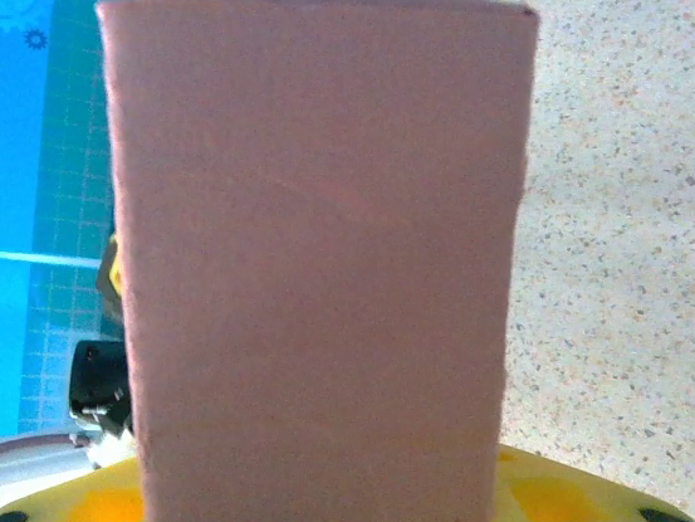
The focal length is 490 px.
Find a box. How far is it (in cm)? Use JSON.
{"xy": [319, 257], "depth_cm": 5.3}
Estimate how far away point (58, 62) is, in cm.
73.7
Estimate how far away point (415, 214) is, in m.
0.05
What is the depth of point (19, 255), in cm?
74.9
